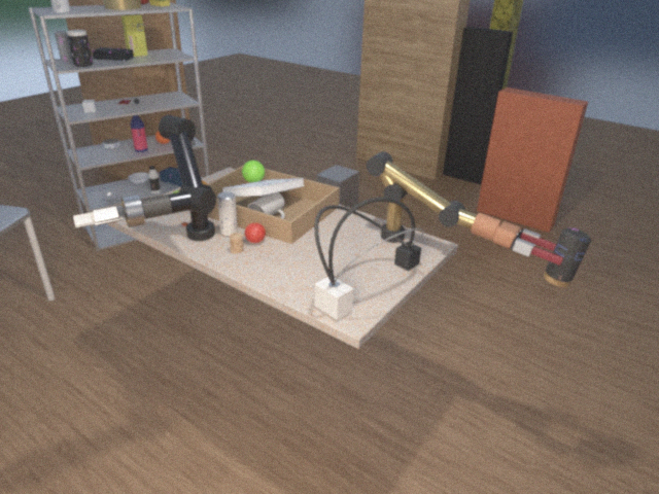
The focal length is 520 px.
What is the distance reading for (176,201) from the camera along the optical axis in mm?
1309

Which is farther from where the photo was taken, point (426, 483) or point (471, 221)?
point (426, 483)

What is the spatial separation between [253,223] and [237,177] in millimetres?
394

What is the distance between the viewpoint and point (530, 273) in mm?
2720

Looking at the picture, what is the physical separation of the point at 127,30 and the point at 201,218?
1523mm

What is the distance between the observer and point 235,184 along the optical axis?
1925 mm

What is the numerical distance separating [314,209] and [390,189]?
0.876 ft

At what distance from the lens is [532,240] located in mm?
1453

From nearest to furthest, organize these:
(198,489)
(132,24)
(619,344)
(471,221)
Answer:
(471,221) < (198,489) < (619,344) < (132,24)

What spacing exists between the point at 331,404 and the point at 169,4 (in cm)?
208.1

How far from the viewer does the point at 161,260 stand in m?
2.742

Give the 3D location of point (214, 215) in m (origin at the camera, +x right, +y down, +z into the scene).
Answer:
(-0.380, -0.104, 1.728)

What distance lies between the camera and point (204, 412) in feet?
6.187

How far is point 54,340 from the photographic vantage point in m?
2.197

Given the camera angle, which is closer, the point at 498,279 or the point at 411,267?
the point at 411,267

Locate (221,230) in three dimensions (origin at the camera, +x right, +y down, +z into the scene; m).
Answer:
(-0.337, -0.053, 1.634)

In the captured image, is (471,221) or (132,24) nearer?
(471,221)

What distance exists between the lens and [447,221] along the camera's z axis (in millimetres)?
1495

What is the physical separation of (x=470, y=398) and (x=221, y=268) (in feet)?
3.585

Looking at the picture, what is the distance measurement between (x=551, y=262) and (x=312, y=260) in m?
0.655

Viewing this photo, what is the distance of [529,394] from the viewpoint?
6.542ft

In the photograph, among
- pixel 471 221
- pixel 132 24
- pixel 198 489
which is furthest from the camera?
pixel 132 24

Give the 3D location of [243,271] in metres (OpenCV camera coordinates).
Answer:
(-0.243, 0.068, 1.476)
